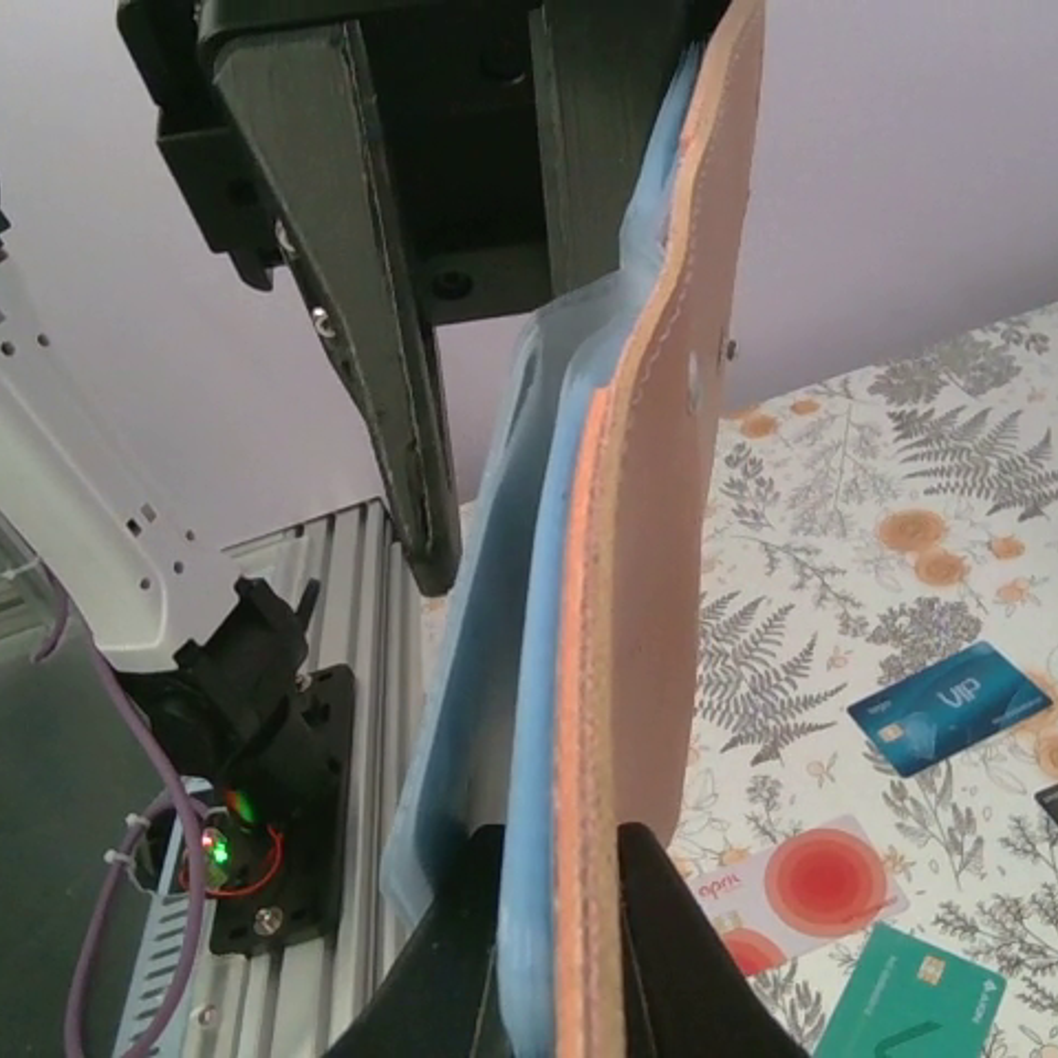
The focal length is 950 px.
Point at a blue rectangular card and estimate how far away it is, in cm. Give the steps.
Location: (964, 699)
Edge pixels: (874, 744), (1020, 671)
Apparent span = √((1020 − 874)² + (744 − 671)²) = 163 px
Physical span ≈ 8.5 cm
Depth = focal length × physical span ÷ apparent span = 950 × 8.5 ÷ 163 = 49.5 cm
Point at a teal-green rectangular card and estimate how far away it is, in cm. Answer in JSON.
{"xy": [920, 1001], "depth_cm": 37.6}
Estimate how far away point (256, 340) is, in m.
0.731
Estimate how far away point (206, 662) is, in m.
0.458
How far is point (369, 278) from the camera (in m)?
0.125
